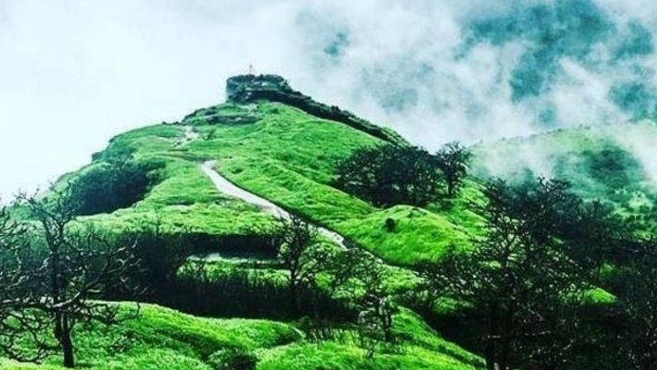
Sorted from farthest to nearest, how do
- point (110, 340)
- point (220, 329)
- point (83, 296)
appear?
point (220, 329) > point (110, 340) > point (83, 296)

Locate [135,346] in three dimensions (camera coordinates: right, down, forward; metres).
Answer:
(-15.25, 12.74, 55.76)

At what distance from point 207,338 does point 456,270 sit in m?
22.5

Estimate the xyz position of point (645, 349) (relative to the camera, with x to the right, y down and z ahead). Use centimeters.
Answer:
(3067, 1591, 6851)

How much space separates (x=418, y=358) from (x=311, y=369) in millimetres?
18461

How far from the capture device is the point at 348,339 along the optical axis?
256 ft

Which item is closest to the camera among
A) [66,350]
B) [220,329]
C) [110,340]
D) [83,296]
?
[83,296]

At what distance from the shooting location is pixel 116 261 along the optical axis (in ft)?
76.4

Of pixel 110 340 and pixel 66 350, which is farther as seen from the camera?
pixel 110 340

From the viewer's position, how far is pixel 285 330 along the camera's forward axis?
242 ft

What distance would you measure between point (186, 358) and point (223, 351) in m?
3.99

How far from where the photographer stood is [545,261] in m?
64.4

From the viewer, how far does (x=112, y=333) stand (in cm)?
5749

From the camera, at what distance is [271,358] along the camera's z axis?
182ft

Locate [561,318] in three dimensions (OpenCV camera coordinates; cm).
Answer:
(2560, 1460, 7760)

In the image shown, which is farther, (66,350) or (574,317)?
(574,317)

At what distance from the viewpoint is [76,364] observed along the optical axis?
158ft

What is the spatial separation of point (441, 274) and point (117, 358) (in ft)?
91.7

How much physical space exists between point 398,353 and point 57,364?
3566cm

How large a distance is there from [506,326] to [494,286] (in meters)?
6.91

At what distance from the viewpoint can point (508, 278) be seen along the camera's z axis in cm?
5468

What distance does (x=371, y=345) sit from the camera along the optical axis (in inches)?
2863

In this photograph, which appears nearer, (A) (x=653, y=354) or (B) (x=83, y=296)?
(B) (x=83, y=296)
